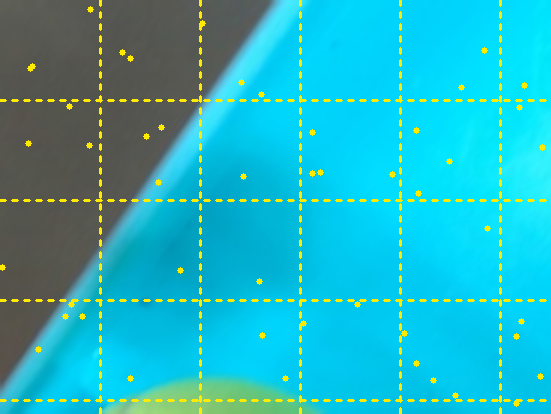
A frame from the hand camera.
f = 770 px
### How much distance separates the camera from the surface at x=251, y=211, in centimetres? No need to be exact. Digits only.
21

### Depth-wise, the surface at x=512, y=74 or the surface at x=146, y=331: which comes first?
surface at x=512, y=74

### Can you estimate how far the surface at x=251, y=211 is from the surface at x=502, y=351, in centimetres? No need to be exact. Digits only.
8

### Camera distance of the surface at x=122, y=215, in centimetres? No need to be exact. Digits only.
22

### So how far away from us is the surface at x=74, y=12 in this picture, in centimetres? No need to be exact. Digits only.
20

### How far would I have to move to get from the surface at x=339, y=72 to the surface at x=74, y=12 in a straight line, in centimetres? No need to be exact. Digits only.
7

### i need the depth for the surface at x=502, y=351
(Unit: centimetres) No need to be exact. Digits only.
21

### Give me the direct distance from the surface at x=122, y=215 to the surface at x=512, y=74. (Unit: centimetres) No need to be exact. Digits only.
11

